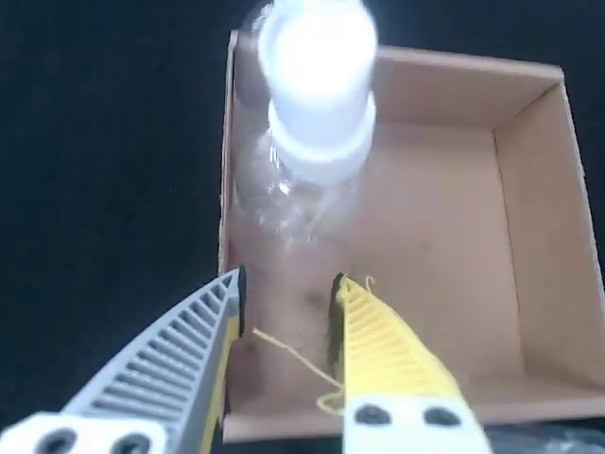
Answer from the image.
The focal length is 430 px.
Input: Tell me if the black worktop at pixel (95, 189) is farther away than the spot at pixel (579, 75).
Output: No
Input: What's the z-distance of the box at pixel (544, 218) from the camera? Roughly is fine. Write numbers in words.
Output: Eight inches
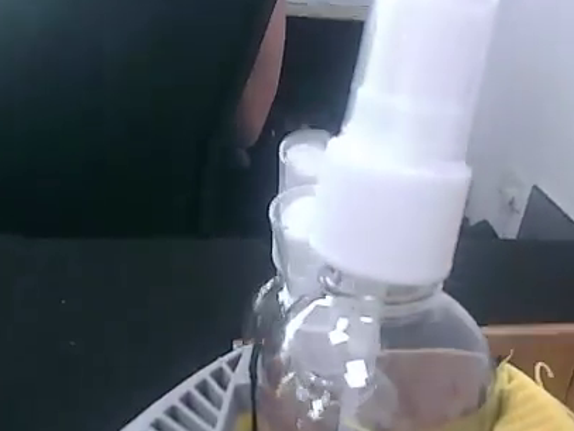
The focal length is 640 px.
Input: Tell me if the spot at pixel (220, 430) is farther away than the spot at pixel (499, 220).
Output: No
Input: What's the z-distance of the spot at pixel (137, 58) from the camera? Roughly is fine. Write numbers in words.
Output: Twenty-three inches
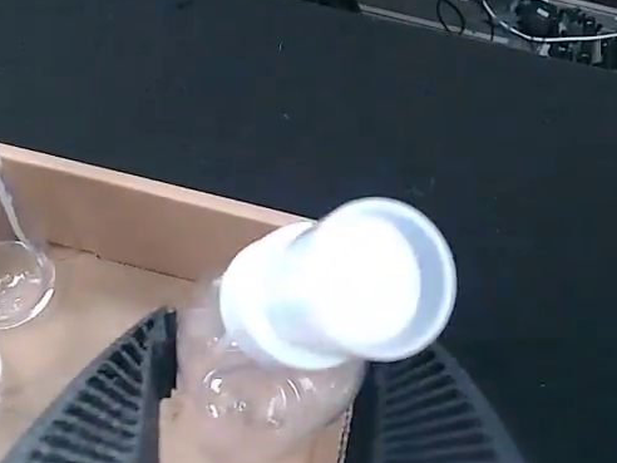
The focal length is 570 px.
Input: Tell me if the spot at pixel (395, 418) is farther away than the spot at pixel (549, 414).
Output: No
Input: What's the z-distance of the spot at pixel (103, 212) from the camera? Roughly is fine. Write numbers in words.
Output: Eight inches
